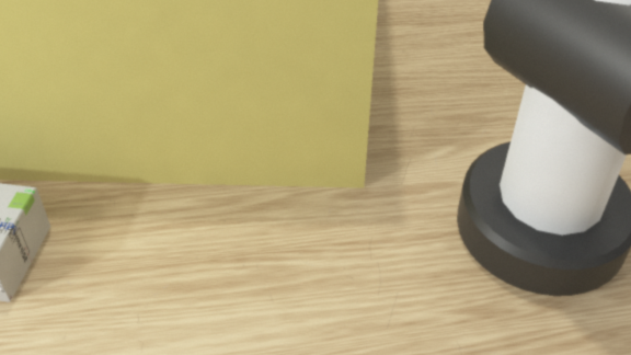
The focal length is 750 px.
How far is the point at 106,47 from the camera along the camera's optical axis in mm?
447

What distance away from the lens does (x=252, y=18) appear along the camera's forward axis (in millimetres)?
428

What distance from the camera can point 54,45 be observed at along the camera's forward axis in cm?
44.7

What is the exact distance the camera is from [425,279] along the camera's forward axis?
0.469 meters

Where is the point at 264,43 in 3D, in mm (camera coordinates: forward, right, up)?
(440, -30, 79)

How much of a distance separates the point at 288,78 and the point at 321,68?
0.022m

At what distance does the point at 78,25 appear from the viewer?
0.436 m

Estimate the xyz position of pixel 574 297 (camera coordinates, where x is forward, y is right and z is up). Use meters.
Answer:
(0.459, 0.163, -0.076)

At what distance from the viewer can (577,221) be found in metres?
0.443

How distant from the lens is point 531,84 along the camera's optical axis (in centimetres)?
39.8

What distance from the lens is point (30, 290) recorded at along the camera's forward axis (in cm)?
46.4

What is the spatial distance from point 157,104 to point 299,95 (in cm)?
9.0

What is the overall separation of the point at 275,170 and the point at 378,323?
0.132 meters

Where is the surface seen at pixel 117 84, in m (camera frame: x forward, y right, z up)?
(0.466, -0.120, 0.057)

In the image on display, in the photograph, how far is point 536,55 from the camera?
37.3 centimetres
